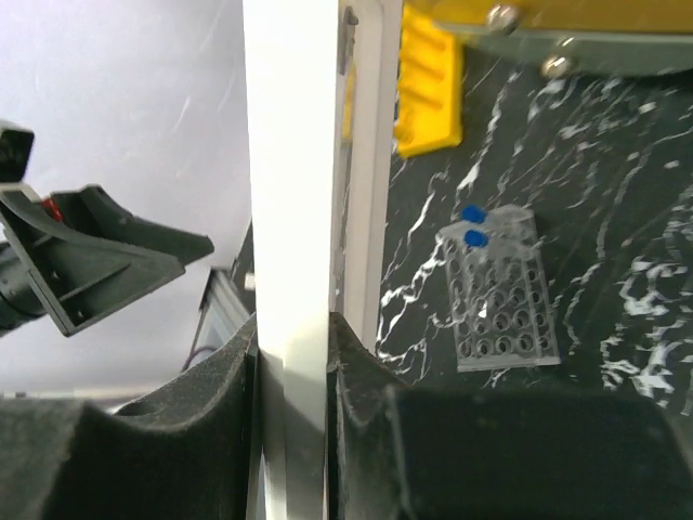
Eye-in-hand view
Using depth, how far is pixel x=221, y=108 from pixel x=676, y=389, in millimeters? 659 millimeters.
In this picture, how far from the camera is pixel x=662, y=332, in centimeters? 33.0 centimeters.
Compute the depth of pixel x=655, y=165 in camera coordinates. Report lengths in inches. 13.4 inches.
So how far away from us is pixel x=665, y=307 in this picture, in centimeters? 32.9 centimeters.
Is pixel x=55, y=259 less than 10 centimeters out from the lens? No.
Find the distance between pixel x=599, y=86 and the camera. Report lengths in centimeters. 37.6 centimeters.
